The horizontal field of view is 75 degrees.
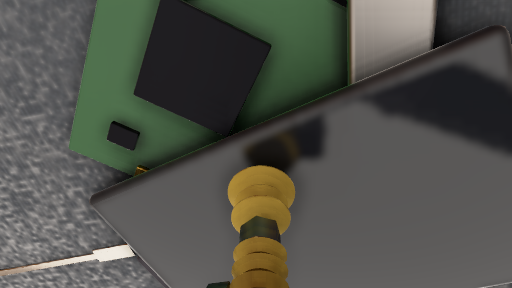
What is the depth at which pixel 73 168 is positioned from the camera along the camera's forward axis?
0.17 m

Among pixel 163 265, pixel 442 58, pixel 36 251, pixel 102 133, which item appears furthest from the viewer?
pixel 36 251

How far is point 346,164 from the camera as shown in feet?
0.42

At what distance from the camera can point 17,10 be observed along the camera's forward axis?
0.13 m

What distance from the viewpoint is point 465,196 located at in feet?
0.42

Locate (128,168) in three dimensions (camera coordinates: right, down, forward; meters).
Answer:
(-0.062, 0.012, 0.161)

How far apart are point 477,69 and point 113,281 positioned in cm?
21.9

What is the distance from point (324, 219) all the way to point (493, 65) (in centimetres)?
8.3

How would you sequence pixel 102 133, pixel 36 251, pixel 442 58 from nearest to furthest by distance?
1. pixel 442 58
2. pixel 102 133
3. pixel 36 251

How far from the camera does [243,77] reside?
12.9 cm

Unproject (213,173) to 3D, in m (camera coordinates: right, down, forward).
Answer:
(-0.018, 0.012, 0.139)

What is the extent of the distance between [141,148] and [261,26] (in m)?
0.08

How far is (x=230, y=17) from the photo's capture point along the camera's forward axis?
123 millimetres

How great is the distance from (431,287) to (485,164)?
0.07 meters

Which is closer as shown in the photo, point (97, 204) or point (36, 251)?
point (97, 204)

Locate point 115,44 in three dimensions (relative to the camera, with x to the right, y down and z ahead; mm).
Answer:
(-56, -39, 132)

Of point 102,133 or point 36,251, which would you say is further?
point 36,251

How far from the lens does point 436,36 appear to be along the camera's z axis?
0.12m

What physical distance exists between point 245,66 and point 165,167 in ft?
0.18

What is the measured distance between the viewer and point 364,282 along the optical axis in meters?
0.16

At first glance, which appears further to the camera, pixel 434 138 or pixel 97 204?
pixel 97 204

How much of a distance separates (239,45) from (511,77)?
0.293ft

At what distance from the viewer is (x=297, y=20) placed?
0.12 metres
